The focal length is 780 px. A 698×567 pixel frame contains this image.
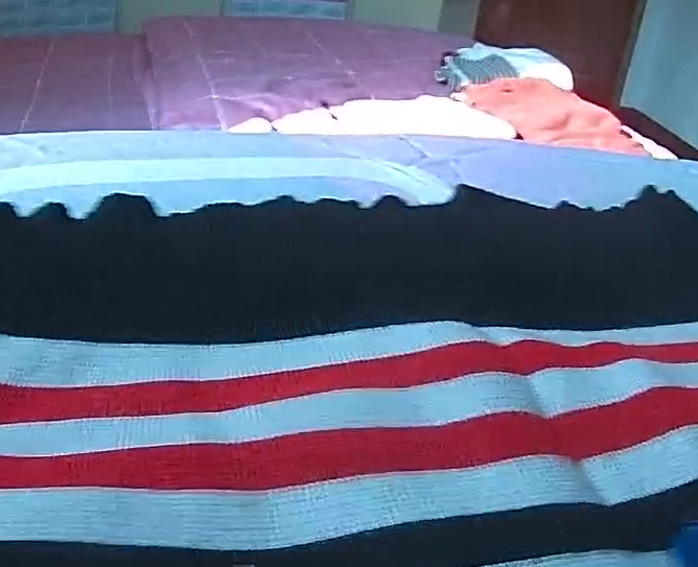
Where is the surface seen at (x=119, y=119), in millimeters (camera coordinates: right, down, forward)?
(-390, -290, 1291)

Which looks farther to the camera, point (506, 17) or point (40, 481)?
point (506, 17)

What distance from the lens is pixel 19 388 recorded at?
0.197 m

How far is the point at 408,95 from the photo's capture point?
1461mm

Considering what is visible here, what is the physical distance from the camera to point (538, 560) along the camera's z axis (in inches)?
6.42

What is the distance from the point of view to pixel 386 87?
4.934ft

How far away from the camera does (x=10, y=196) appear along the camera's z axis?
345mm

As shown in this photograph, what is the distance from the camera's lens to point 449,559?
162 millimetres

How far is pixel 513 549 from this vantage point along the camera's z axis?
165mm

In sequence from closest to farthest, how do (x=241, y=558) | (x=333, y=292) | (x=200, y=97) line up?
(x=241, y=558), (x=333, y=292), (x=200, y=97)

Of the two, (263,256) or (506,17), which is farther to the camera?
(506,17)

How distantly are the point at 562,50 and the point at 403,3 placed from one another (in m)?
1.128

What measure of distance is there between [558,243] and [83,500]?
22.4 centimetres

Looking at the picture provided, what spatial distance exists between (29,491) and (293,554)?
6.3 cm

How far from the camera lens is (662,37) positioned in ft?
11.279

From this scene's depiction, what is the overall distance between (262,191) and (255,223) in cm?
7.0

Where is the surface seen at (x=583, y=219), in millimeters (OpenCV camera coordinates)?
(106, -31, 346)

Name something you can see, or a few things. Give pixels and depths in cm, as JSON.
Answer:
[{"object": "pink bed", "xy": [117, 87], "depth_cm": 147.2}]
